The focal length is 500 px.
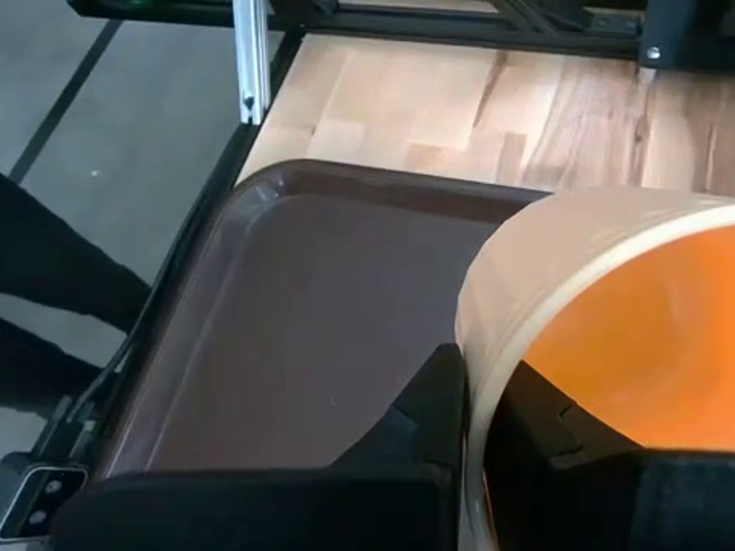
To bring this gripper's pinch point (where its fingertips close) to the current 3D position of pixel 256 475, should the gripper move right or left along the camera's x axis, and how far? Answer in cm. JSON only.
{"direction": "left", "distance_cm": 2.9}

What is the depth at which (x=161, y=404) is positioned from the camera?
0.36m

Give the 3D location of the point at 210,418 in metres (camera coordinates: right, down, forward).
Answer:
(-0.107, 0.099, 0.353)

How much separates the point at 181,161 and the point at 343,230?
1299 millimetres

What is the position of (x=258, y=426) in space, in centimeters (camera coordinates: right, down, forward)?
(-7.3, 10.2, 34.2)

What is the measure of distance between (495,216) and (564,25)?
17.7 cm

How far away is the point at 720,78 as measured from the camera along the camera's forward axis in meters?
0.35

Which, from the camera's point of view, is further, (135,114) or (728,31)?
(135,114)

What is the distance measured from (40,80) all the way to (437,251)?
2.04 metres

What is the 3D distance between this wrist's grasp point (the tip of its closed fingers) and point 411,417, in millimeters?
41

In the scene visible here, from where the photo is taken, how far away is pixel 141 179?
1.54 metres

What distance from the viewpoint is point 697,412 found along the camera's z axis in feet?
0.41

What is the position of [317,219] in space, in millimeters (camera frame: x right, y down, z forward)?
(-37, -44, 392)

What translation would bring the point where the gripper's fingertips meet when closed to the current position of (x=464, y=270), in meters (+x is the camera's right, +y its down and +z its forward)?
(0.048, -0.023, 0.237)

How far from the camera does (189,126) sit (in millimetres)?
1575

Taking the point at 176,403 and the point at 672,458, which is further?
the point at 176,403

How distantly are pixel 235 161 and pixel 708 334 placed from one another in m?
0.40

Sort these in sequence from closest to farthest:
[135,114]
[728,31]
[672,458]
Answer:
[672,458], [728,31], [135,114]

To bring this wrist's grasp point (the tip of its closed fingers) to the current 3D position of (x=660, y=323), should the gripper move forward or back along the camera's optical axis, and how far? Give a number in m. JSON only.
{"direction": "forward", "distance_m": 0.023}

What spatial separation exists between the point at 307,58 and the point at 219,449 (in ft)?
1.14

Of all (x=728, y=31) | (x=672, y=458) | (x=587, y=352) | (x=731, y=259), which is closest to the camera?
(x=672, y=458)

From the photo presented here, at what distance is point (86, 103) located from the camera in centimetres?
174.2

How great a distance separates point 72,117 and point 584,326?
1.98 meters

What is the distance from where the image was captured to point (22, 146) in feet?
5.72

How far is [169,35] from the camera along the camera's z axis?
5.800ft

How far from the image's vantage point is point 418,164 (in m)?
0.39

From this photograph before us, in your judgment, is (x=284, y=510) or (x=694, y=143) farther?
(x=694, y=143)
